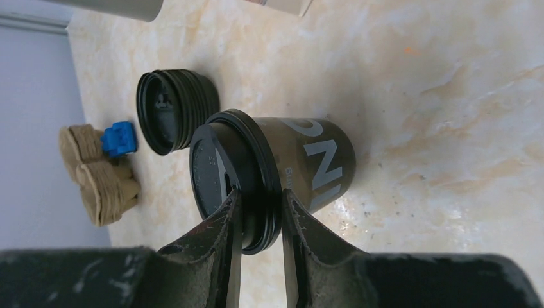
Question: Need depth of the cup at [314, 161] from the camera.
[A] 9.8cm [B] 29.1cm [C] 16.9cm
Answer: [C] 16.9cm

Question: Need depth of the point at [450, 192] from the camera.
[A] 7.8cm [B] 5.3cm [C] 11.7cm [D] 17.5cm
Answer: [D] 17.5cm

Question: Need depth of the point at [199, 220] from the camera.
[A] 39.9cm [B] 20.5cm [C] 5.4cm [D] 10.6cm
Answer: [A] 39.9cm

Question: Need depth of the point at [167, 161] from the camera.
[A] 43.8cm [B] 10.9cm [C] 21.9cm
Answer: [A] 43.8cm

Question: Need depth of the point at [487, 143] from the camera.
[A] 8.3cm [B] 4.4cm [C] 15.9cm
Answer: [C] 15.9cm

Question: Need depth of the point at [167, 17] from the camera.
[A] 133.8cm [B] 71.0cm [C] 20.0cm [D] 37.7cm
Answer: [D] 37.7cm

